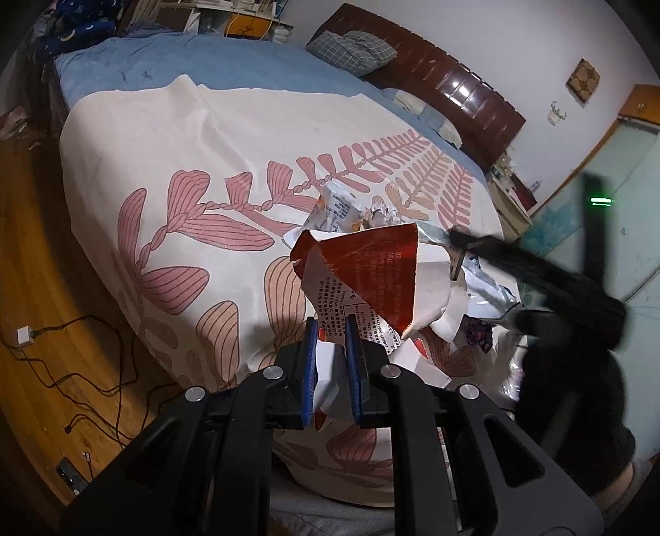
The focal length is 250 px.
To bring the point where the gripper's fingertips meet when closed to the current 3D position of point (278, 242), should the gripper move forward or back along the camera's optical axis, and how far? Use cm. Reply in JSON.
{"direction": "forward", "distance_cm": 7.6}

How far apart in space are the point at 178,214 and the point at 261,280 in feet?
0.267

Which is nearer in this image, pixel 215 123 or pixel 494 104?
pixel 215 123

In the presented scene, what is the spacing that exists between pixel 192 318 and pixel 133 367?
1.782 feet

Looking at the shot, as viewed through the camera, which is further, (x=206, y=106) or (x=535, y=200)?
(x=535, y=200)

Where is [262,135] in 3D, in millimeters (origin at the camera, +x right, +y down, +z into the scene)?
(-107, -205, 354)

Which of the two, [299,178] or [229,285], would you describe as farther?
[299,178]

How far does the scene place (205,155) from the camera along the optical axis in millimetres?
240

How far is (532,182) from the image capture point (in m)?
1.583

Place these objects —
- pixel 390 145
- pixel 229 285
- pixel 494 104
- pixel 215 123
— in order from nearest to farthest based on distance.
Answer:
pixel 229 285
pixel 215 123
pixel 390 145
pixel 494 104

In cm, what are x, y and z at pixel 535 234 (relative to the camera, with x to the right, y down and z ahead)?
(162.6, -23.6, 151.9)

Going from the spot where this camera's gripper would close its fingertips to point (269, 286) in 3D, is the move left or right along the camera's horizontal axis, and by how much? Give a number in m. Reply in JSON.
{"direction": "left", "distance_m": 0.041}

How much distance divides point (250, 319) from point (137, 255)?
102 millimetres

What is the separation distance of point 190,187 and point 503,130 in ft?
7.117

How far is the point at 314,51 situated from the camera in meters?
1.346

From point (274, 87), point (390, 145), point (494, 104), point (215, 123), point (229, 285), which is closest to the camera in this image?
point (229, 285)

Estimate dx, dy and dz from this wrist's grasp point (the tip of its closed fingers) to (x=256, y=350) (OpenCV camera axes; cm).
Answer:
(-4.5, 1.8, 1.3)

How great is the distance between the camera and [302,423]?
0.064m

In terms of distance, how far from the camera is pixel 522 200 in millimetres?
1552

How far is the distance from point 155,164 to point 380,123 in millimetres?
835

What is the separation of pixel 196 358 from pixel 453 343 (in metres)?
0.233

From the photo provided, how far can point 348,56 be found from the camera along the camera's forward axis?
4.275ft

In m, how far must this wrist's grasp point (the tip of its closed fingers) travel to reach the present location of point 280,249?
0.094

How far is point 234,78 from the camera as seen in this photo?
51.2 centimetres

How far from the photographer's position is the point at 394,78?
153.5 cm

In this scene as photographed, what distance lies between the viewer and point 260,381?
0.241 ft

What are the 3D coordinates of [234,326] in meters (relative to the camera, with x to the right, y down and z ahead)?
(-0.059, 0.038, 0.144)
